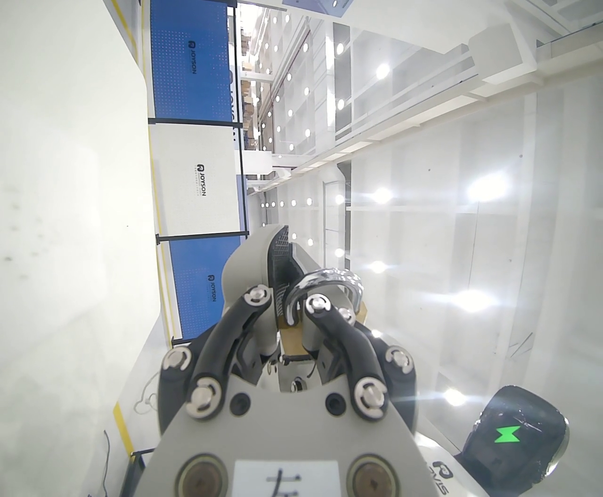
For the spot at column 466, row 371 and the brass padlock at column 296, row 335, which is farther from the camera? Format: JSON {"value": "spot at column 466, row 371"}
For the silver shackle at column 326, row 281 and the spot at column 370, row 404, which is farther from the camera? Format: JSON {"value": "silver shackle at column 326, row 281"}
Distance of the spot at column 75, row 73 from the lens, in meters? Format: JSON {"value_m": 0.243}
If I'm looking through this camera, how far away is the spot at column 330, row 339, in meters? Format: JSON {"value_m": 0.102}
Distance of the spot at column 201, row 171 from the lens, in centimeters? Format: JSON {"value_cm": 206.3}
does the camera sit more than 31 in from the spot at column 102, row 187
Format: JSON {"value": false}
